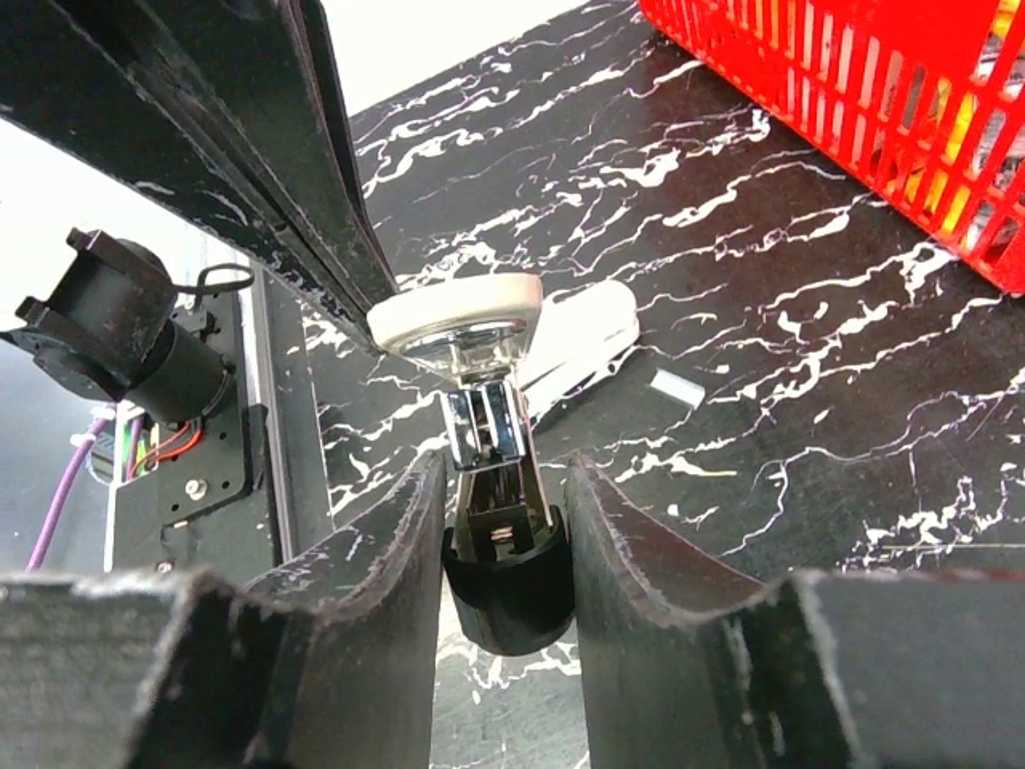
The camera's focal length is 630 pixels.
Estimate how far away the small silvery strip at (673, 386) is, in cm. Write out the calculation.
Physical size ≈ 3.1 cm
Edges: (653, 377), (701, 399)
Size in pixels = √((701 - 653)² + (399 - 377)²) = 53 px
Depth = focal length × physical size / size in pixels = 630 × 3.1 / 53 = 36.8 cm
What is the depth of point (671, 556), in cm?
8.6
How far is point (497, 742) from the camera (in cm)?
31.0
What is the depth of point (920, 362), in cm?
33.8
